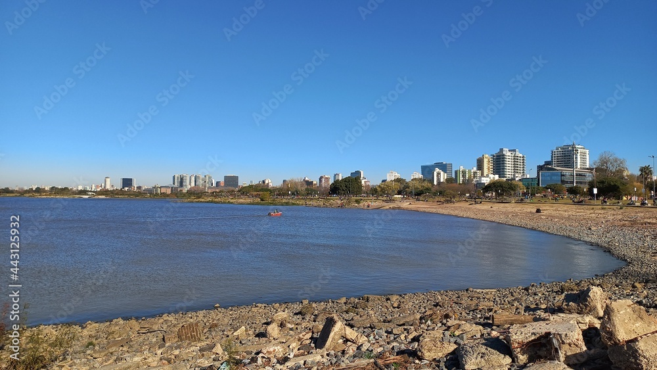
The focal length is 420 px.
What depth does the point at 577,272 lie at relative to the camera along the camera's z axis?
64.6ft

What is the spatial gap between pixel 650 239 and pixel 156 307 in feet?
101

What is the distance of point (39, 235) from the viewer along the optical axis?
37656 mm

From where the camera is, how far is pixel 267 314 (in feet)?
40.0

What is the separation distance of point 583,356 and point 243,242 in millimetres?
29491

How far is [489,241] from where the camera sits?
109 feet

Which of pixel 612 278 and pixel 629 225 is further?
pixel 629 225

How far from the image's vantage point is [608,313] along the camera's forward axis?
561 cm

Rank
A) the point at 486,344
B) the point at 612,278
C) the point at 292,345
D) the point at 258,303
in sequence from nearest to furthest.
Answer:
the point at 486,344 < the point at 292,345 < the point at 258,303 < the point at 612,278

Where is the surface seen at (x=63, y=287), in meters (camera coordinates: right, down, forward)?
(-10.59, 4.09, 16.97)

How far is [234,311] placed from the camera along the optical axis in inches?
507

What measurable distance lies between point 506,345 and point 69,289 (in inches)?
655

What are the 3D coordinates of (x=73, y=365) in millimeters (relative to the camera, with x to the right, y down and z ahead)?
(-4955, 3516, 8266)

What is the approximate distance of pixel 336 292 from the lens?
15.9 meters

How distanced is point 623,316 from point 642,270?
53.0 feet

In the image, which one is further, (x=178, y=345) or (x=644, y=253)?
(x=644, y=253)

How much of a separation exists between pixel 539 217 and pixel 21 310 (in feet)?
175

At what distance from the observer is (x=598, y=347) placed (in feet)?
18.9

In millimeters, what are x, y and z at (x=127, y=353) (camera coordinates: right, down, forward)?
(-4234, 3536, 8930)

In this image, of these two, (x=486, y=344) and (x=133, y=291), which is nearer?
(x=486, y=344)

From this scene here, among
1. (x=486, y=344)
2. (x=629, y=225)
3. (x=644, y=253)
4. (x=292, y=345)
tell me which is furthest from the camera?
(x=629, y=225)

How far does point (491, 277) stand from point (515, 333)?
553 inches

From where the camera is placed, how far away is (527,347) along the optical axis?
5824 mm
